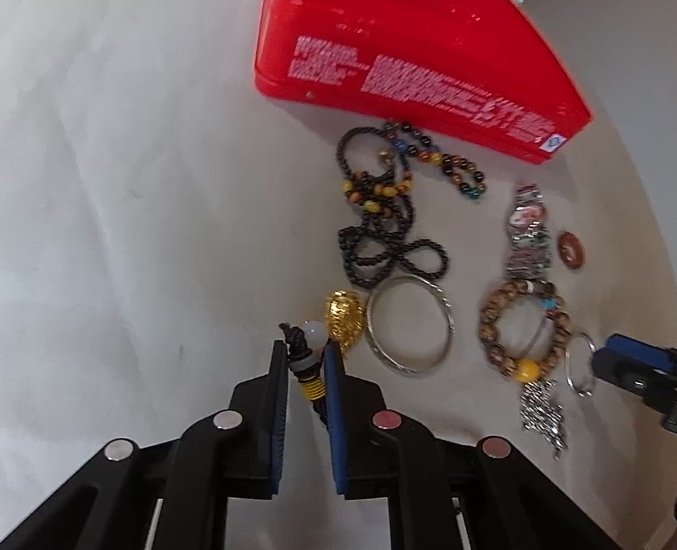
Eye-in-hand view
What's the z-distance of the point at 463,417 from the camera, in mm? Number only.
166
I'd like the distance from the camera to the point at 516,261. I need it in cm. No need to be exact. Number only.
20
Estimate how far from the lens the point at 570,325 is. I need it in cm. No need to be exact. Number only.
22
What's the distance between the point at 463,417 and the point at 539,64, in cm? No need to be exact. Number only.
31
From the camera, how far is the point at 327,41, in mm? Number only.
156
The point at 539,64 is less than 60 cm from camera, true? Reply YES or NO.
YES
